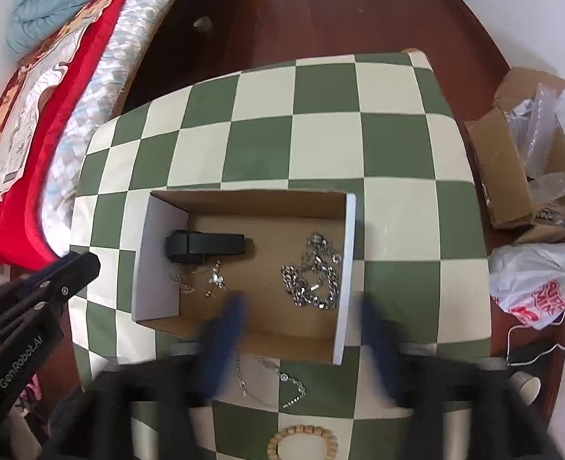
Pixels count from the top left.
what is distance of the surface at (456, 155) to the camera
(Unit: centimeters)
23.5
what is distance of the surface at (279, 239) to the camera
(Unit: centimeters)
26.2
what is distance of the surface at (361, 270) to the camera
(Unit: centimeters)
24.0
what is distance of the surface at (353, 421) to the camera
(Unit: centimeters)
21.1
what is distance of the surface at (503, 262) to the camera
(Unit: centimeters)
50.1
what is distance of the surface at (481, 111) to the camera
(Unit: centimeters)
66.7
